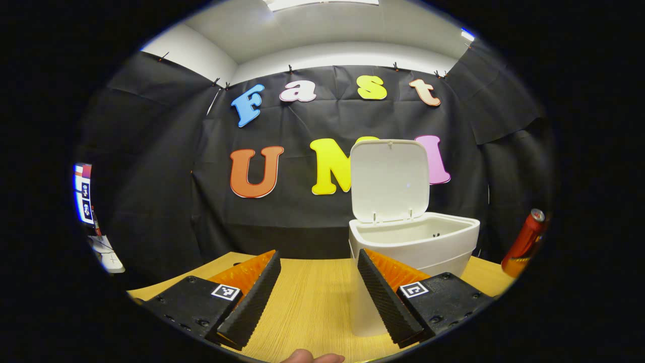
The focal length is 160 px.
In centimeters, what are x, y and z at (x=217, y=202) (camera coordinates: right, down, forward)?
(-52.4, 10.1, 69.1)

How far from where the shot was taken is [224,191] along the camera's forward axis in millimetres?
719

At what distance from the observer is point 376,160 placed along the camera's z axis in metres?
0.320

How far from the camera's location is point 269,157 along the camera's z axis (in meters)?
0.766

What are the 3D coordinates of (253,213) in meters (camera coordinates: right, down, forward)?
(-0.317, 0.147, 0.696)

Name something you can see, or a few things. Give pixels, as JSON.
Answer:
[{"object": "ceiling panel", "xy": [322, 8]}]

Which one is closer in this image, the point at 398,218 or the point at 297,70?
the point at 398,218

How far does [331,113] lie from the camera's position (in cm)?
80.9

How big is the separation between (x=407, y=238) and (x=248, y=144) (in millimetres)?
849

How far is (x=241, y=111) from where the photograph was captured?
2.690ft

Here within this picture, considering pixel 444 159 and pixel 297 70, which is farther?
pixel 297 70

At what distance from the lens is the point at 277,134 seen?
0.798 meters

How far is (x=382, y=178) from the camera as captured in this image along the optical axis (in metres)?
0.321

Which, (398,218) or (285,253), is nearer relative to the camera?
(398,218)

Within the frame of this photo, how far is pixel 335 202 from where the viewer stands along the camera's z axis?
0.711 meters

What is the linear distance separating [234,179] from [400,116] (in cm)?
102.4

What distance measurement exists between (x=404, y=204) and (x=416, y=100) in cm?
90.7

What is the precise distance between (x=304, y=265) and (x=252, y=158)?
0.631 metres
